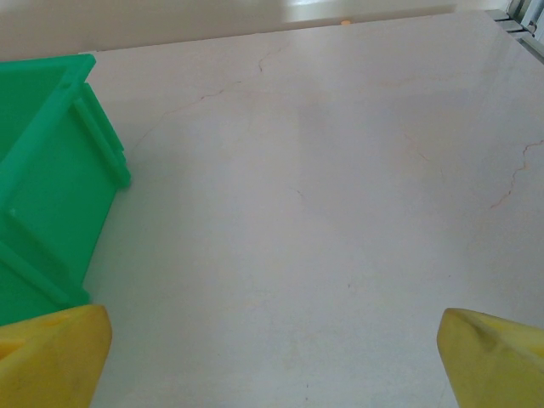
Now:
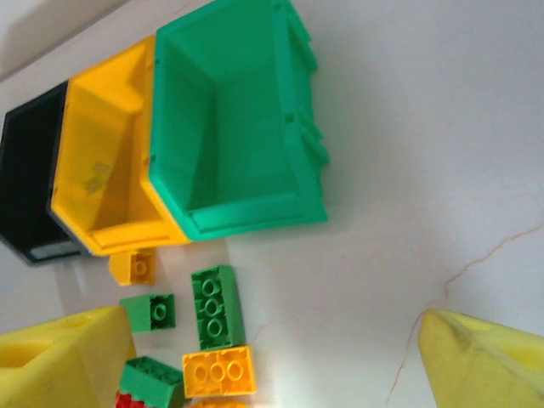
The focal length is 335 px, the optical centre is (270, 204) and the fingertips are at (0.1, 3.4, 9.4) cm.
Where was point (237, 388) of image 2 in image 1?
out of view
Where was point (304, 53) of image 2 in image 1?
[105, 157]
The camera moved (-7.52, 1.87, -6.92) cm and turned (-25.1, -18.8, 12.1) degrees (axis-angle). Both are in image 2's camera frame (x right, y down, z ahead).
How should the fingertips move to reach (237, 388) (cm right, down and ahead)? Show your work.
Same point in image 1: out of view, so can't triangulate
Depth ≈ 24.7 cm
Right of the camera = (x − centre x) × depth ÷ focal length = (237 − 270) × 24.7 ÷ 335 = -2.4 cm
Down from the camera = (y − centre y) × depth ÷ focal length = (388 − 204) × 24.7 ÷ 335 = 13.6 cm
Offset = (right, down, depth) − fingertips = (-2.4, 13.6, 24.7) − (0.1, 3.4, 9.4) = (-2.5, 10.2, 15.3) cm
Would the fingertips close on that exact spot? no
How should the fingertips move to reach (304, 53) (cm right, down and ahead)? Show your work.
Same point in image 1: (105, 157)
Lens distortion: small
With the camera's turn undone = (105, 157) rotated by (25.1, 18.8, -12.1) degrees = (191, 30)
Shift in x = 191 − 304 = -113 px
Pixels from centre = 191 − 270 = -79 px
Depth = (focal length × move right − pixels from centre × move ahead) ÷ shift = (335 × (-7.52) − (-79) × (-6.92)) ÷ (-113) = (-2519.2 − 546.68) ÷ (-113) = -3065.88 ÷ (-113) = 27.1 cm
Right of the camera = (x − centre x) × depth ÷ focal length = (304 − 270) × 27.1 ÷ 335 = 2.8 cm
Down from the camera = (y − centre y) × depth ÷ focal length = (53 − 204) × 27.1 ÷ 335 = -12.2 cm
Offset = (right, down, depth) − fingertips = (2.8, -12.2, 27.1) − (0.1, 3.4, 9.4) = (2.7, -15.6, 17.7) cm
Would the fingertips close on that exact spot? no
